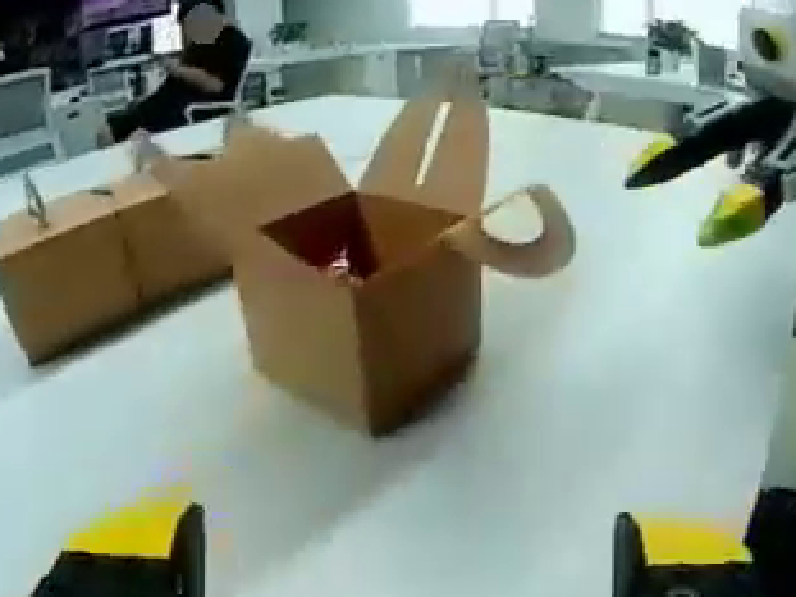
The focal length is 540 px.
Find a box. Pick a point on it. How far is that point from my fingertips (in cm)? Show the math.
Where the fingertips would meet: at (385, 476), depth ≈ 12.4 cm
Box: at (382, 342), depth ≈ 23.7 cm
Forward = object depth - fingertip depth = 23.7 - 12.4 = 11.3 cm
Right of the fingertips ≈ -0.3 cm
Down from the fingertips ≈ -1.8 cm
Straight-line distance = √(forward² + right² + down²) = √(11.3² + (-0.3)² + (-1.8)²) = 11.4 cm
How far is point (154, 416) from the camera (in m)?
0.265
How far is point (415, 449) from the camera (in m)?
0.243
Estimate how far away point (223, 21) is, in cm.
242.1
